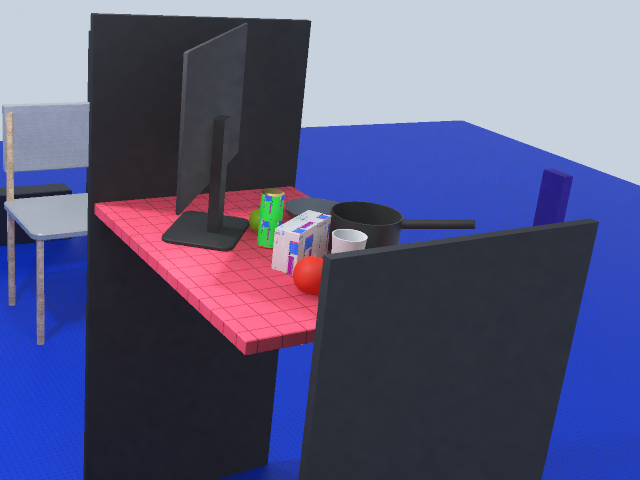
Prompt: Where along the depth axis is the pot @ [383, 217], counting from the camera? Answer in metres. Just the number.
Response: 2.17

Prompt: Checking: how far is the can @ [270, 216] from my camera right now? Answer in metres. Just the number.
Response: 2.05

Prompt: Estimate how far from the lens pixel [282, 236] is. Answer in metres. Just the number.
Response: 1.93

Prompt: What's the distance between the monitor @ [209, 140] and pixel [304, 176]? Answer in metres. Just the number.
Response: 4.01

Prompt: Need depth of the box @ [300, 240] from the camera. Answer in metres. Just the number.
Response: 1.93

